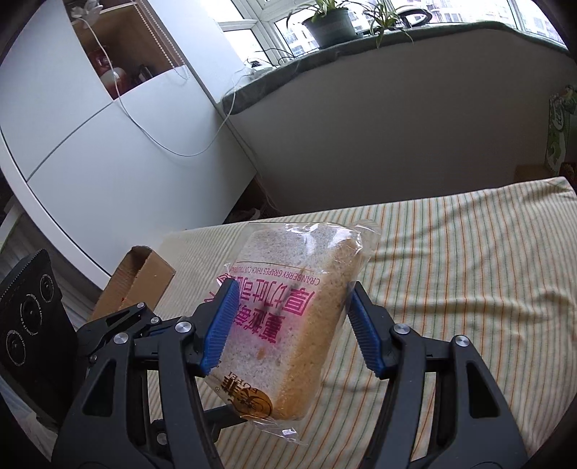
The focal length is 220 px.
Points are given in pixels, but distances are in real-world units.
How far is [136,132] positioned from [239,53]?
0.65 meters

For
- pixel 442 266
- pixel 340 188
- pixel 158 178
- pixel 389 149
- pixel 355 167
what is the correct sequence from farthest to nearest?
pixel 340 188
pixel 355 167
pixel 389 149
pixel 158 178
pixel 442 266

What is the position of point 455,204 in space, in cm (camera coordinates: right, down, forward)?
(19.0, -2.7, 20.2)

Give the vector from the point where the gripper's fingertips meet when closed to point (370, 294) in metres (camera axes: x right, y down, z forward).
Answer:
(0.074, 0.026, 0.063)

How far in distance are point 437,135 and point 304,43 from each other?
1031mm

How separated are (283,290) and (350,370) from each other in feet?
0.36

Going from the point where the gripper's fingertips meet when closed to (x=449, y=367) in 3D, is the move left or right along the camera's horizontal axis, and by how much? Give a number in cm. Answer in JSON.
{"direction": "right", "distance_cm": 5.6}

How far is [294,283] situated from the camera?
108 millimetres

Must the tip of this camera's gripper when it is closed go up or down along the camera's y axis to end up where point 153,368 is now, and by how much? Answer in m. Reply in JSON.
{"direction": "down", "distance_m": 0.018}

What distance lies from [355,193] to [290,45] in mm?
1045

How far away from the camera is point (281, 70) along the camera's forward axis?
0.51 meters

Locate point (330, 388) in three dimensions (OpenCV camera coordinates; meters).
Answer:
(0.034, 0.133, 0.147)

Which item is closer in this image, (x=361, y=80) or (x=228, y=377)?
(x=228, y=377)

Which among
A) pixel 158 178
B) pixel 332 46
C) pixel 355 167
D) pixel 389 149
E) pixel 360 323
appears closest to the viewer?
pixel 360 323

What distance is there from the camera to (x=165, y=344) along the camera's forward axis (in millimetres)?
64

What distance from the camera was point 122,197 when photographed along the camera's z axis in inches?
17.07

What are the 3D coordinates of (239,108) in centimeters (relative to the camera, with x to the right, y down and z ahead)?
(-16.4, -39.9, 65.2)

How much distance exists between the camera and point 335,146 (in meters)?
0.64

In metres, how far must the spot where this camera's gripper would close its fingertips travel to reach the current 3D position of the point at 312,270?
0.03

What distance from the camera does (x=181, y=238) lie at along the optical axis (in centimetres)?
46.4

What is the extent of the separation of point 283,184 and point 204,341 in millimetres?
810

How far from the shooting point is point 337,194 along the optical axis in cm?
79.0

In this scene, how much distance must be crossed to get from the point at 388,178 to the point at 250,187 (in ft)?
1.73

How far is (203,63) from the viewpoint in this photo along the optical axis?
605 millimetres

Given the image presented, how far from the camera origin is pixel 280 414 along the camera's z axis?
0.07 meters

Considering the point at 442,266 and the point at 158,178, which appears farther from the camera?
the point at 158,178
